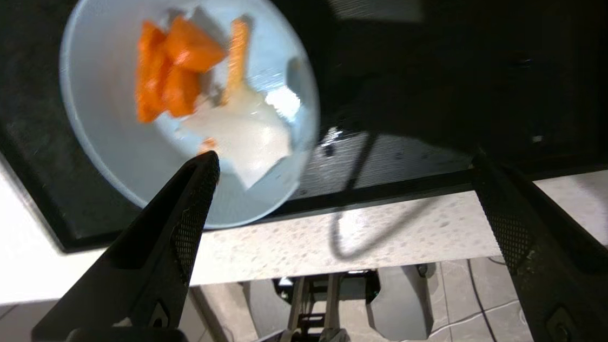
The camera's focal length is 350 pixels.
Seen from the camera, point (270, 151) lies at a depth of 198 millimetres.
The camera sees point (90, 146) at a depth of 176 millimetres.
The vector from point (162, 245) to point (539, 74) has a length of 183 millimetres.
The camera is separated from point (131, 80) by 187 millimetres.
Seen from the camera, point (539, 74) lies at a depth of 166 millimetres.
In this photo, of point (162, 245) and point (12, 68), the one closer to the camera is point (162, 245).
